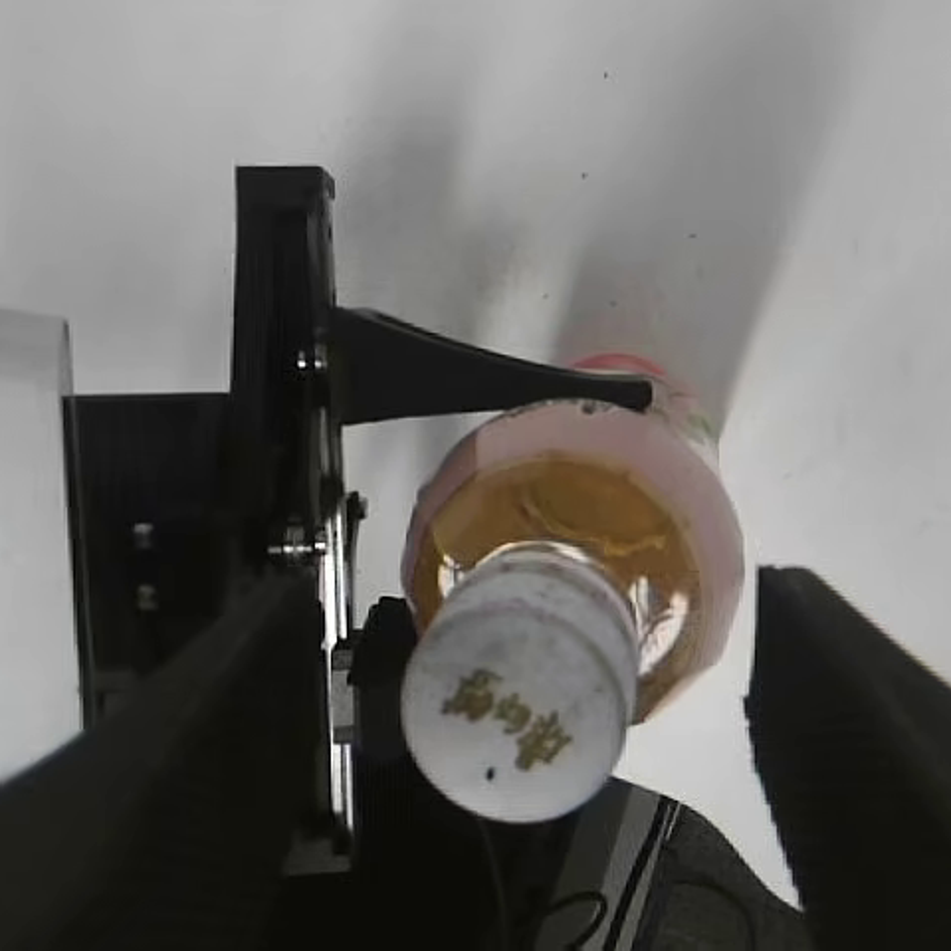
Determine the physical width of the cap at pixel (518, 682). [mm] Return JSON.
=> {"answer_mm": 28}
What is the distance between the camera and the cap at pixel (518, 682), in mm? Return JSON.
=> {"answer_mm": 117}
